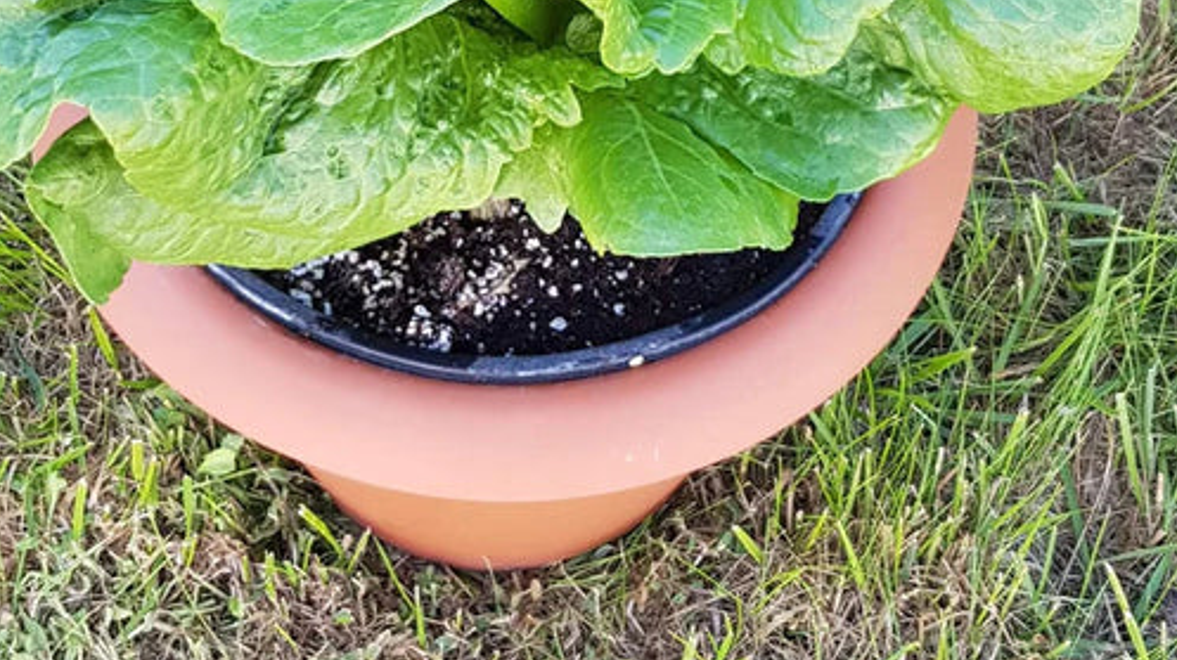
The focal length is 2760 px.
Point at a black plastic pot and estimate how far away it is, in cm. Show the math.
Position in the image: (560, 360)
Opposite edges: (252, 308), (825, 251)
Apparent size = √((825 - 252)² + (308 - 251)²) = 576 px
Physical size ≈ 19.1 cm
Distance from the camera = focal length · physical size / apparent size = 2760 · 19.1 / 576 = 91.5 cm
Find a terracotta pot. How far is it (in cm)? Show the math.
Position in the image: (543, 429)
Opposite edges: (174, 386), (912, 308)
Apparent size = √((912 - 174)² + (386 - 308)²) = 742 px
Physical size ≈ 24.4 cm
Distance from the camera = focal length · physical size / apparent size = 2760 · 24.4 / 742 = 90.8 cm
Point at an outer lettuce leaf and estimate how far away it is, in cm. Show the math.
Position in the image: (332, 154)
Opposite edges: (53, 225), (569, 83)
Apparent size = √((569 - 53)² + (225 - 83)²) = 535 px
Physical size ≈ 16.1 cm
Distance from the camera = focal length · physical size / apparent size = 2760 · 16.1 / 535 = 83.1 cm
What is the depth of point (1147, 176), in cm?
115.6
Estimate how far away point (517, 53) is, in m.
0.87
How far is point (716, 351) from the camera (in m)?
0.91
